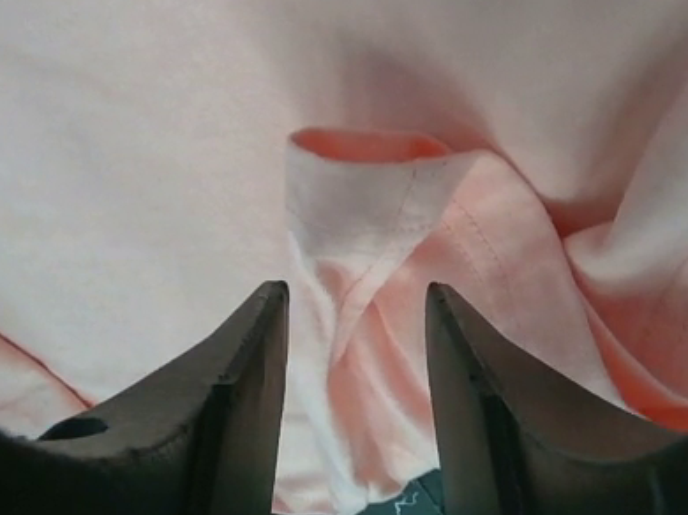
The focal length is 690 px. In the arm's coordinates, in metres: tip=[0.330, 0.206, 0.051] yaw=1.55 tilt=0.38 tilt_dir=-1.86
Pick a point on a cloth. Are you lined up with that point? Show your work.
Cloth: pixel (577, 36)
Where the gripper would land: (386, 236)
Gap right in the picture ≈ 0.031 m
Gap up in the picture ≈ 0.047 m
Picture right, in the arm's axes = (cos(yaw), sin(yaw)) = (cos(1.55), sin(1.55)) = (0.021, 1.000)
Picture up, in the arm's axes = (-sin(yaw), cos(yaw)) = (-1.000, 0.021)
Move = gap right × picture right + gap up × picture up = 0.031 × (0.021, 1.000) + 0.047 × (-1.000, 0.021) = (-0.046, 0.032) m
Target = tip + move = (0.330, 0.206) + (-0.046, 0.032) = (0.284, 0.238) m
Length of the move = √((-0.046)² + 0.032²) = 0.056 m
Lined up (within 0.02 m)? 0.056 ≥ 0.02, so no
